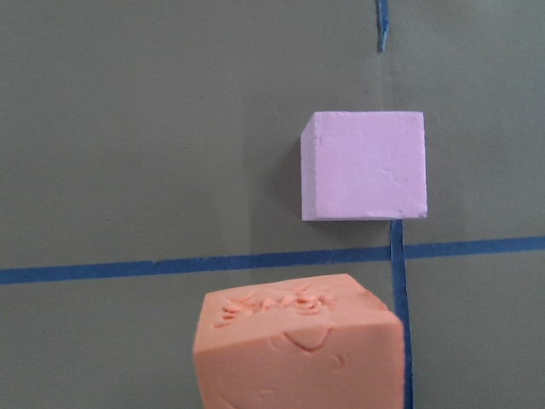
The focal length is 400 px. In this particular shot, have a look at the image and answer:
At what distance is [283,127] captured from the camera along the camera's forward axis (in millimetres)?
244

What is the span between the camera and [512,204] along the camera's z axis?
0.837ft

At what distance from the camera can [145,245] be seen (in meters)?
0.236

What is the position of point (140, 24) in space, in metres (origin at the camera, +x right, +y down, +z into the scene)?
(-0.080, -0.110, 0.238)

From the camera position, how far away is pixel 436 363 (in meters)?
0.249

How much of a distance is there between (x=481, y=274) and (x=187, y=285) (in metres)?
0.185

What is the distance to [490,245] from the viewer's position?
25.3cm

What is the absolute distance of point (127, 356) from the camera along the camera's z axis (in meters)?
0.234

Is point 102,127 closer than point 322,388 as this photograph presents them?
No

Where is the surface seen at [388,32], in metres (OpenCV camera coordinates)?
(0.074, -0.110, 0.250)

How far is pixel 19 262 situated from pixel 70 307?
4.0 centimetres

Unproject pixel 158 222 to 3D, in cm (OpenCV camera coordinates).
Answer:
(-6.8, 1.0, 23.7)

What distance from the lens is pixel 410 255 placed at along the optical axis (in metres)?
0.249

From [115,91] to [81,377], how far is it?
17.0cm

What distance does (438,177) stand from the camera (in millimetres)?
251

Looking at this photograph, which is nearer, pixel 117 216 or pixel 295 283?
pixel 295 283

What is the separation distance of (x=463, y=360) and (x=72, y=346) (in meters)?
0.240

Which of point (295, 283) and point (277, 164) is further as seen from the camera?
point (277, 164)

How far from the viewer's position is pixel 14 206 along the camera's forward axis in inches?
9.10

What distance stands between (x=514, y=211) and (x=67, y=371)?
293 millimetres

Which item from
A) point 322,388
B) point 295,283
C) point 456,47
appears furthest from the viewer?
point 456,47

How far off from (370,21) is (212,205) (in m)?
0.153

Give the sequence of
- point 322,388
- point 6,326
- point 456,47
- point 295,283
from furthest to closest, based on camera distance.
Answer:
point 456,47 → point 6,326 → point 295,283 → point 322,388
